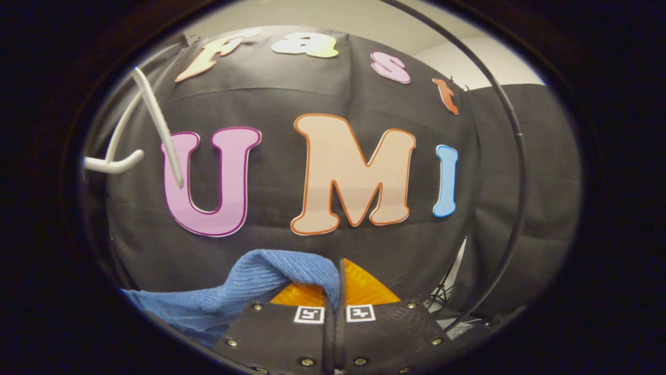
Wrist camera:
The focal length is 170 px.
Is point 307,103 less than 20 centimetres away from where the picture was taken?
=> No.
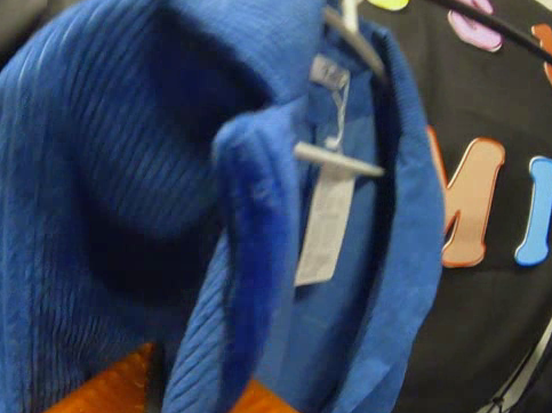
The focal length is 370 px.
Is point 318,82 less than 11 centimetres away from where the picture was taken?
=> No.
